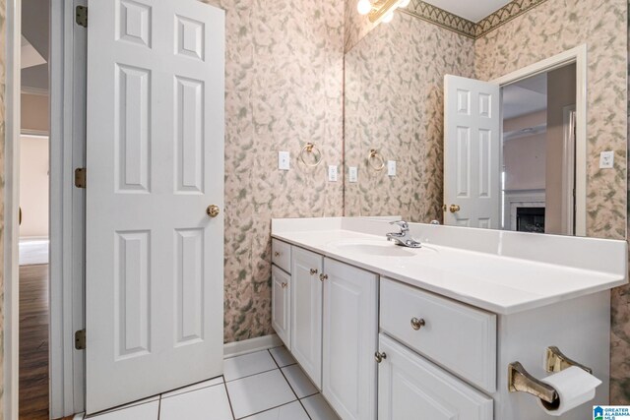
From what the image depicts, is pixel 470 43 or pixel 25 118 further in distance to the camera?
pixel 25 118

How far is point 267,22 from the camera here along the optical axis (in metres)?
1.84

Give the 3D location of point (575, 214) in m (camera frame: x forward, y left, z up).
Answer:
(0.90, -0.83, -0.02)

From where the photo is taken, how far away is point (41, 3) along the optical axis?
7.27 feet

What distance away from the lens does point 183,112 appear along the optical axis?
1.52 metres

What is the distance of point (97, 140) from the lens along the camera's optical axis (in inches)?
52.5

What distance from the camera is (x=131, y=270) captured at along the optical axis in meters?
1.40

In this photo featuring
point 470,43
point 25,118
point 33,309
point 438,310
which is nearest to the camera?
point 438,310

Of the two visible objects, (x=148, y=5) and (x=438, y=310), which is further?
(x=148, y=5)

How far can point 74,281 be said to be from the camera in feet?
4.36

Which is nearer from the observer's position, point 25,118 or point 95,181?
point 95,181

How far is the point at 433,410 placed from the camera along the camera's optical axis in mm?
702

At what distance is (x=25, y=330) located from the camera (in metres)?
2.08

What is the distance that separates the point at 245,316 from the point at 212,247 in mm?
545

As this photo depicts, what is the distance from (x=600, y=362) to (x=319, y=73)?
6.65ft

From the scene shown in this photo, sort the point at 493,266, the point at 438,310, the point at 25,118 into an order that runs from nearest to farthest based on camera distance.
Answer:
the point at 438,310 → the point at 493,266 → the point at 25,118

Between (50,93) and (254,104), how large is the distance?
38.6 inches

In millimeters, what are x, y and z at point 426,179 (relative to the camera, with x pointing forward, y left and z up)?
(1472, -579, 158)

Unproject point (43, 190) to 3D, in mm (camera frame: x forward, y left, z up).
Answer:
(6742, 6434, 467)

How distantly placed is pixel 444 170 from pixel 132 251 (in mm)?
1579

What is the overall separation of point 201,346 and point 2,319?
1.07 metres

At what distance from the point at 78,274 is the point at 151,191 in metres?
0.50

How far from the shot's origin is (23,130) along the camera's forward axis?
15.8ft
